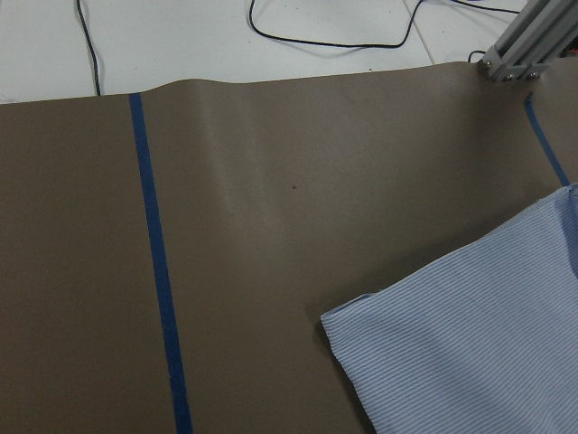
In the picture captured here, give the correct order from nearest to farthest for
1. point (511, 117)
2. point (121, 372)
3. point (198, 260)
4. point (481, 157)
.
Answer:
point (121, 372)
point (198, 260)
point (481, 157)
point (511, 117)

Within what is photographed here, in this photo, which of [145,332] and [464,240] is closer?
[145,332]

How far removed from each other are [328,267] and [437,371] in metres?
0.115

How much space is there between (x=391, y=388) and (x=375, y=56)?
452mm

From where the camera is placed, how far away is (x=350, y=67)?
22.58 inches

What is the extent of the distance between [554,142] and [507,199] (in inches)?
3.95

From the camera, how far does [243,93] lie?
39.5cm

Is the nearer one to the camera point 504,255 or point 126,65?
point 504,255

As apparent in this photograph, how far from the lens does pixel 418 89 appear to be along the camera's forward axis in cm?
43.4

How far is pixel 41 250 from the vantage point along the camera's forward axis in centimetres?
31.0

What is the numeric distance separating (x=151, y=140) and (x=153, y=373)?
0.189 metres

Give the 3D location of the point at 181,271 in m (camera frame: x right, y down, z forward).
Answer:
(-0.082, 0.040, 0.321)

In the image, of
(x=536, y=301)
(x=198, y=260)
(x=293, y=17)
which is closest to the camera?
(x=198, y=260)

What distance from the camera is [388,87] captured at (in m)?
0.429

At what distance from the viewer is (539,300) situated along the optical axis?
0.363 metres

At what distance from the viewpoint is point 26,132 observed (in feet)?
1.128

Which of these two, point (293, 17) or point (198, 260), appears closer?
point (198, 260)

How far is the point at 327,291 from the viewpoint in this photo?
335 millimetres

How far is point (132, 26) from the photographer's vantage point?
0.536 metres

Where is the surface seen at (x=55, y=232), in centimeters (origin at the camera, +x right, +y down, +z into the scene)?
(-17.6, 1.0, 31.7)

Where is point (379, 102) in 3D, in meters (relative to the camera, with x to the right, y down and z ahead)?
(0.090, -0.117, 0.419)

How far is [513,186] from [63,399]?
16.47 inches

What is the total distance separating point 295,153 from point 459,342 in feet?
0.686
